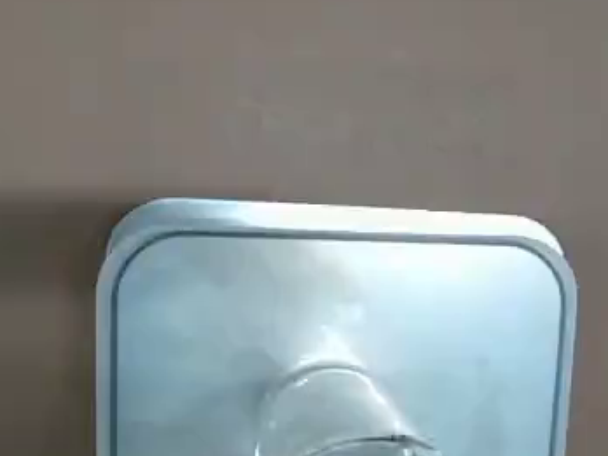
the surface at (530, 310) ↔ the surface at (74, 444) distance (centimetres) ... 15.5
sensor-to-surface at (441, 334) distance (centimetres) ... 19.8
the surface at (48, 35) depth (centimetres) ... 21.5
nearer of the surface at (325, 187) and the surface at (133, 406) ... surface at (133, 406)
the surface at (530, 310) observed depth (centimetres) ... 20.1
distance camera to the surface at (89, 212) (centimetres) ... 22.1
